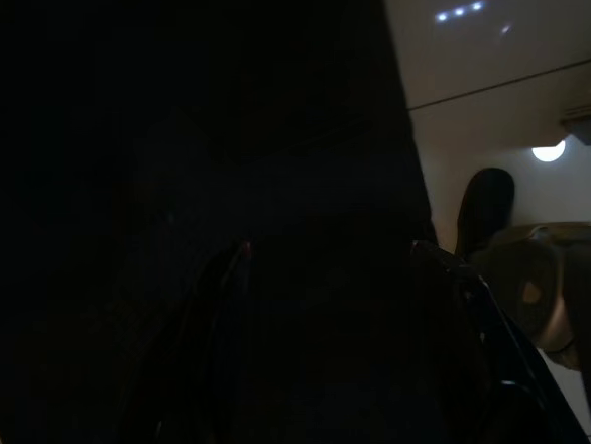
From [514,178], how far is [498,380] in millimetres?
629

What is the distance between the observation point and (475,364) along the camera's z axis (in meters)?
0.072

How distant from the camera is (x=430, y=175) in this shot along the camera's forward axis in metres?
0.635

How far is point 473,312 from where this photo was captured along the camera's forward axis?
7.7 cm

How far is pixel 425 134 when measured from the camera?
620 millimetres

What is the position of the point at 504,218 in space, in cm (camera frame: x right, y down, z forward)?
(32.3, -0.5, 61.2)

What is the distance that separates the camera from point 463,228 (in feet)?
2.067

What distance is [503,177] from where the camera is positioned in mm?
607

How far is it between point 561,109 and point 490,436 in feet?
2.131

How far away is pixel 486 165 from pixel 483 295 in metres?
0.599

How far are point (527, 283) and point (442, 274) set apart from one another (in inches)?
9.39

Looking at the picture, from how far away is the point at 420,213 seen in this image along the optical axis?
548mm

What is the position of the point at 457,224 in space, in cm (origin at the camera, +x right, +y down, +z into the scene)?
(25.8, 0.4, 63.6)

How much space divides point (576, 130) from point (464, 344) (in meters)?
0.623

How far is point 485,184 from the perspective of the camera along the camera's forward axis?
2.001 feet

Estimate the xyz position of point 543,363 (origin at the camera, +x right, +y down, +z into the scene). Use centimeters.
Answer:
(4.3, 2.5, 6.8)

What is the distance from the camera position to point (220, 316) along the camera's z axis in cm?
8.0
